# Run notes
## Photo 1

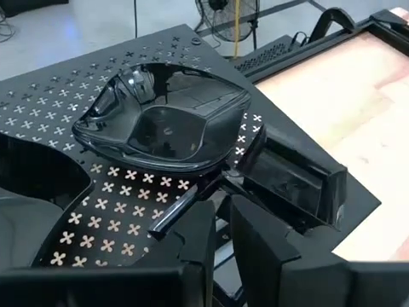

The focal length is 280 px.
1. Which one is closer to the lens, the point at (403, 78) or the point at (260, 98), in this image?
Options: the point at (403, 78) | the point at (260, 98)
the point at (260, 98)
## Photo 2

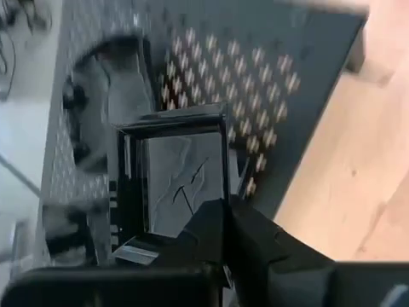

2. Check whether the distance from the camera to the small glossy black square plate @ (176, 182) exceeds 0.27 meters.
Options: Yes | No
No
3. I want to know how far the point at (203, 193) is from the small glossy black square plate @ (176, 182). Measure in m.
0.015 meters
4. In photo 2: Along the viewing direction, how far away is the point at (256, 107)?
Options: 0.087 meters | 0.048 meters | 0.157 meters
0.157 meters
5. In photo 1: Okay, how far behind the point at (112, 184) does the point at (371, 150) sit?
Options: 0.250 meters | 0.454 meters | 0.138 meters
0.250 meters
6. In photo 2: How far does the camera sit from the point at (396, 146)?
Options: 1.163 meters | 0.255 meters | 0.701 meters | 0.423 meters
0.255 meters
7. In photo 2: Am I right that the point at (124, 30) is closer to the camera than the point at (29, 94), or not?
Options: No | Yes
Yes
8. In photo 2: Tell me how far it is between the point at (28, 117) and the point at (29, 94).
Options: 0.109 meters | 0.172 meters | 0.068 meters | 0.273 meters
0.172 meters
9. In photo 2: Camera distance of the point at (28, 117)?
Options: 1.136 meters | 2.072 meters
2.072 meters
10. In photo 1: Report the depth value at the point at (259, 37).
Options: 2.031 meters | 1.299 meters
2.031 meters
